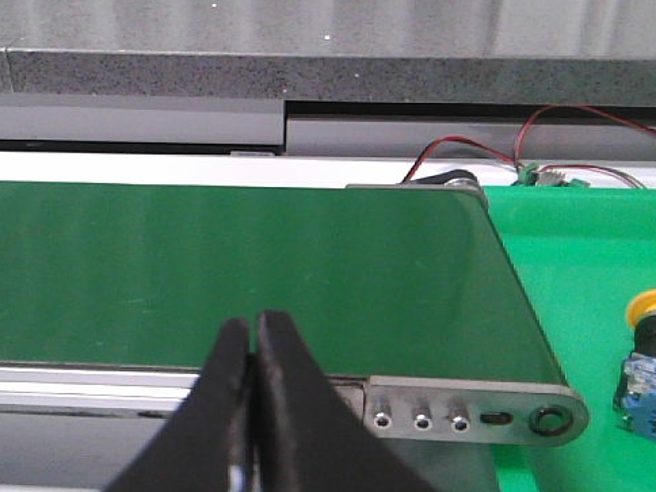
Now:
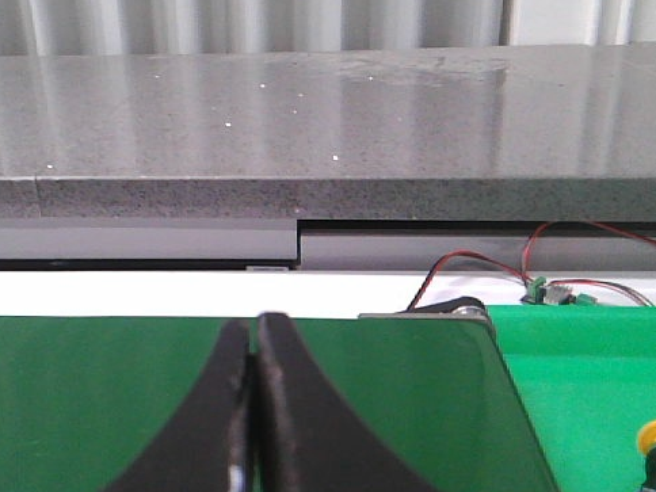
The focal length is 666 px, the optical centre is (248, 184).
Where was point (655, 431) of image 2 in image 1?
[647, 302]
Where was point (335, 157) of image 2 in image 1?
[327, 37]
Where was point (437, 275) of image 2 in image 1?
[425, 162]
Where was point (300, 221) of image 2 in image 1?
[287, 103]
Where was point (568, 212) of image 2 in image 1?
[567, 95]
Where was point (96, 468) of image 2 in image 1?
[68, 321]
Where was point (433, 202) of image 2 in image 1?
[427, 83]
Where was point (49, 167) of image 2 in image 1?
[21, 39]
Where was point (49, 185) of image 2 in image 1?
[21, 57]
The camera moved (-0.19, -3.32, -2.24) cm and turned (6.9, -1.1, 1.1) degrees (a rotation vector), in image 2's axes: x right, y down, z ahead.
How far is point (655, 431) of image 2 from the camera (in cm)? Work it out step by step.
Match in image 1: (647, 302)
Lens distortion: small
With the camera's turn undone = (647, 302) rotated by (-6.9, 1.1, -1.1) degrees = (680, 381)
Parallax in y = 381 - 431 = -50 px
Pixels from centre = 381 - 184 = 197 px
Depth = (focal length * move down - pixels from centre * move ahead) / parallax = (666 * (-3.32) - 197 * (-2.24)) / (-50) = (-2211.12 - (-441.28)) / (-50) = -1769.84 / (-50) = 35.4 cm
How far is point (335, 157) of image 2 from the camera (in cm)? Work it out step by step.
Match in image 1: (327, 37)
Lens distortion: small
With the camera's turn undone = (327, 37) rotated by (-6.9, 1.1, -1.1) degrees = (336, 117)
Parallax in y = 117 - 157 = -40 px
Pixels from centre = 117 - 184 = -67 px
Depth = (focal length * move down - pixels from centre * move ahead) / parallax = (666 * (-3.32) - (-67) * (-2.24)) / (-40) = (-2211.12 - 150.08) / (-40) = -2361.2 / (-40) = 59.0 cm
